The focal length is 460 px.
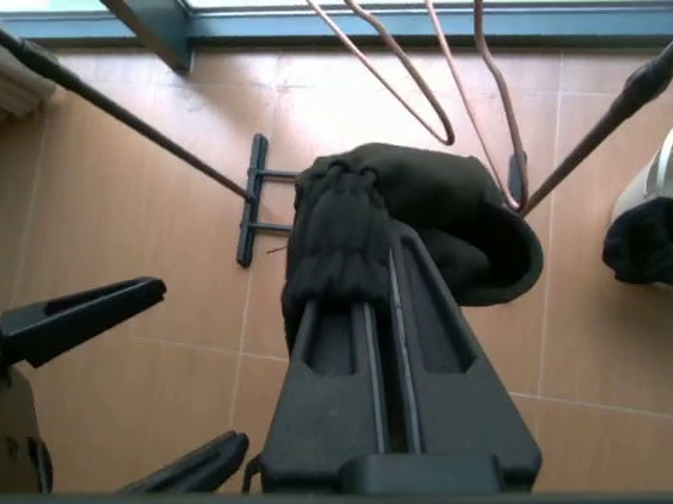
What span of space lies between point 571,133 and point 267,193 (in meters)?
0.875

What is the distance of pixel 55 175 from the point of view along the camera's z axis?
153.6 centimetres

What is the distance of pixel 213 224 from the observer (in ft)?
4.591

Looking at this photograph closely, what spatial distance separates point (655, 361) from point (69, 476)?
1706 mm

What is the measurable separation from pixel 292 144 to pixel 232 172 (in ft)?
0.681

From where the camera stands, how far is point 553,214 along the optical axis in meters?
1.213

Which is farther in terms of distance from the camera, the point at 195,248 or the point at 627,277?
the point at 195,248

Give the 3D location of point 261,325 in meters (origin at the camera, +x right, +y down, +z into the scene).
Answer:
(-0.220, 0.217, 1.330)

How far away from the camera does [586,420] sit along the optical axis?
1139 mm

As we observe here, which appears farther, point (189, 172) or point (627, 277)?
point (189, 172)

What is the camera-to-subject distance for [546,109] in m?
1.250

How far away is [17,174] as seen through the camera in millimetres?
1569

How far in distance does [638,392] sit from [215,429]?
1.143 m

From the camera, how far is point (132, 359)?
1.393m

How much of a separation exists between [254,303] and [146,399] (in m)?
0.449

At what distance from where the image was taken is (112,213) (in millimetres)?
1474

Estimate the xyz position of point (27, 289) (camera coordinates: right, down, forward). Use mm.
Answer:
(-1036, 125, 1503)

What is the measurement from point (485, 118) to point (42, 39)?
150.9 centimetres

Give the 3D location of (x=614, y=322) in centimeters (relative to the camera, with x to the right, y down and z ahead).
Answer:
(71.6, 18.3, 115.6)

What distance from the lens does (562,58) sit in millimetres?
1261
